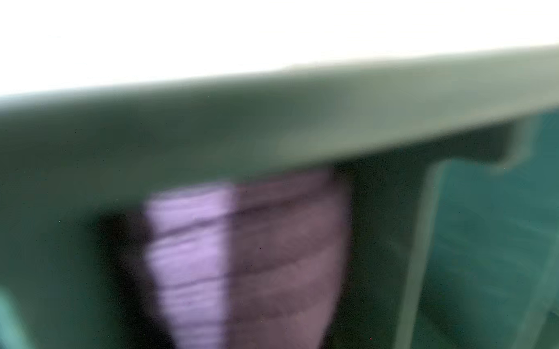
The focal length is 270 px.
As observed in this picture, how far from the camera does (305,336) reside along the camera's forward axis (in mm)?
65

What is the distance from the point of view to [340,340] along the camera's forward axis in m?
0.090

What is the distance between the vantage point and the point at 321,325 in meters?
0.069

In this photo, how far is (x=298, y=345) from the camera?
64 millimetres

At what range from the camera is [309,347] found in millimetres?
65

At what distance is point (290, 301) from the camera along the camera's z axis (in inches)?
2.52
